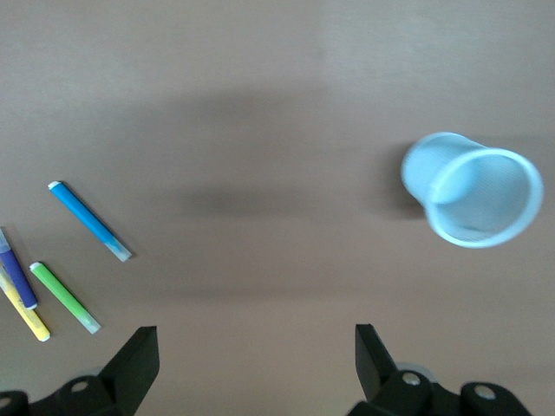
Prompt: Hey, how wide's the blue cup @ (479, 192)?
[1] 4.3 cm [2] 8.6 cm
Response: 2

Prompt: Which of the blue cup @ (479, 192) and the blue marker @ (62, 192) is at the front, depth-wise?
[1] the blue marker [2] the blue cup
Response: 2

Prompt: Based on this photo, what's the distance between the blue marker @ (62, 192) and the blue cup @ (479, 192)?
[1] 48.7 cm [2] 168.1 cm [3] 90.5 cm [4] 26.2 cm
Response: 1

